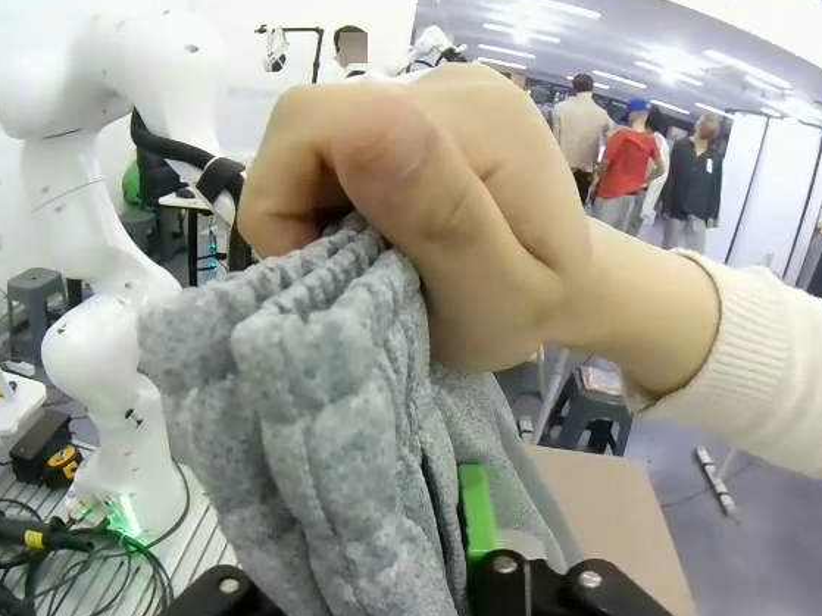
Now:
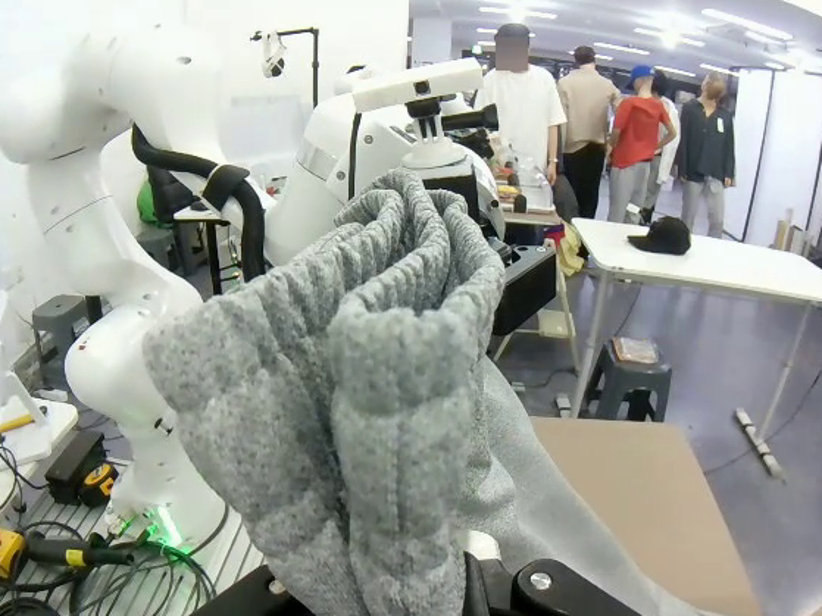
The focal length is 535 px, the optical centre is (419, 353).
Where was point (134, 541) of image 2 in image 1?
[94, 528]
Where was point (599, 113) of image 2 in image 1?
[590, 142]
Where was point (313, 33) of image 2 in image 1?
[318, 32]
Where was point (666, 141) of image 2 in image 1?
[654, 177]
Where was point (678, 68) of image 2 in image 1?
[674, 104]
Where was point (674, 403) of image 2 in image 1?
[635, 436]
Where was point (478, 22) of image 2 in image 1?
[481, 38]
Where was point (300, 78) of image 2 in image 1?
[299, 76]
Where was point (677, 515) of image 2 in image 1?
[632, 549]
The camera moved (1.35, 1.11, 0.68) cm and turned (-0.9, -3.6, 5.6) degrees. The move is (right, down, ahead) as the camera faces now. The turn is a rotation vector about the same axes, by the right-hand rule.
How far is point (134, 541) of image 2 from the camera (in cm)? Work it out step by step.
In image 1: (94, 528)
Lens distortion: too large to triangulate
Depth by eye ≈ 68.9 cm
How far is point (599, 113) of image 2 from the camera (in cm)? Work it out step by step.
In image 1: (590, 142)
Lens distortion: too large to triangulate
Depth by eye ≈ 357.1 cm
